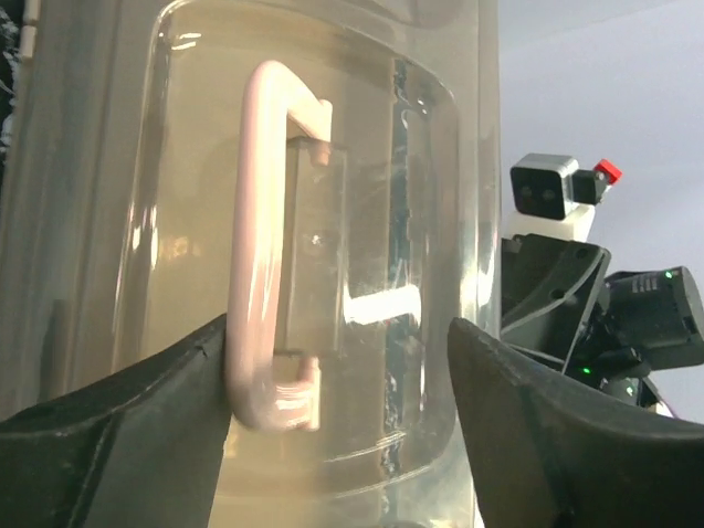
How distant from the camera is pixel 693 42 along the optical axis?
68.9 cm

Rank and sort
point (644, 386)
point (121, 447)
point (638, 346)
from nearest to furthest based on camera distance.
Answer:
point (121, 447) < point (638, 346) < point (644, 386)

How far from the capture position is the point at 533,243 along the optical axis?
0.339 metres

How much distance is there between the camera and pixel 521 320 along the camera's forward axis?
289 millimetres

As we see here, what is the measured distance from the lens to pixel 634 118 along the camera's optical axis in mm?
740

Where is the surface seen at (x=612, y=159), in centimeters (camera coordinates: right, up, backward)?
(41.8, 16.7, -76.3)

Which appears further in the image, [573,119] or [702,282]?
[573,119]

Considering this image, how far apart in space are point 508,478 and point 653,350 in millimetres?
329

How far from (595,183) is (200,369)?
1.010 ft

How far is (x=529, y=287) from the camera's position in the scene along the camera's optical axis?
0.319m

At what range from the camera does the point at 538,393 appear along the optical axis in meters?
0.085

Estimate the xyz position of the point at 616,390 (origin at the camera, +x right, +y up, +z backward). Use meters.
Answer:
(0.212, -0.101, -0.380)

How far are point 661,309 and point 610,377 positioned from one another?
7.0cm

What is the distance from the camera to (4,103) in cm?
31.5

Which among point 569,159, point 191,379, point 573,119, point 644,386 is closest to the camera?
point 191,379

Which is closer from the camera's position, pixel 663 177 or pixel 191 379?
pixel 191 379

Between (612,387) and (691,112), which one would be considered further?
(691,112)

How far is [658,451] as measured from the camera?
49 mm

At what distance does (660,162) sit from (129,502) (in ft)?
2.785

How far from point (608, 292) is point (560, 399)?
0.325 meters

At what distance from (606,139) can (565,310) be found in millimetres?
587

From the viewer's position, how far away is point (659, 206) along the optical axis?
2.409ft

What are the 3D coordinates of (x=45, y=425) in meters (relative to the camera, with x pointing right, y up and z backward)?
(-0.040, -0.021, -0.062)
